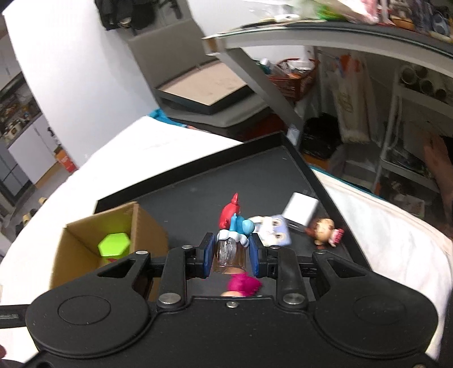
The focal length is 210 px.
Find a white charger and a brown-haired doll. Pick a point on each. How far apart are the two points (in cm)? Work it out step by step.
White charger: pixel (301, 210), depth ≈ 27.9 cm
Brown-haired doll: pixel (324, 230), depth ≈ 24.1 cm
Offset in the image plane ≈ 2.8 cm
Depth offset = 27.9 - 24.1 = 3.8 cm
Straight-line distance = sqrt(offset in the image plane^2 + depth offset^2) = sqrt(2.8^2 + 3.8^2) = 4.7 cm
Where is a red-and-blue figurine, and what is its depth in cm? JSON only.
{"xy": [232, 219], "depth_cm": 14.1}
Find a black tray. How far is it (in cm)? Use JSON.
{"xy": [198, 198], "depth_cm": 36.7}
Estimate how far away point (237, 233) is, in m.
0.130
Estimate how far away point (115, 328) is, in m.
0.039
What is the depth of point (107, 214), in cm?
25.6
